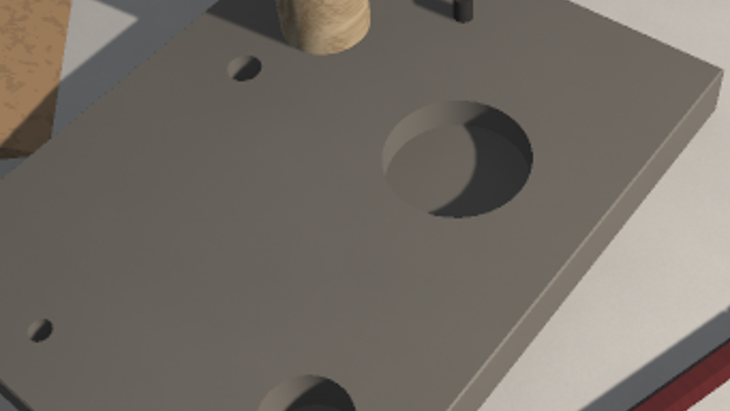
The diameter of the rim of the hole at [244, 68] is 1.0 centimetres.
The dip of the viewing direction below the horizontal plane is 53°.
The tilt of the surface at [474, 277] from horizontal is 0°.
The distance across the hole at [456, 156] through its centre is 3.8 centimetres.
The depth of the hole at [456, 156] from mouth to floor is 1.0 centimetres.
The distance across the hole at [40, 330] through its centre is 0.6 centimetres.
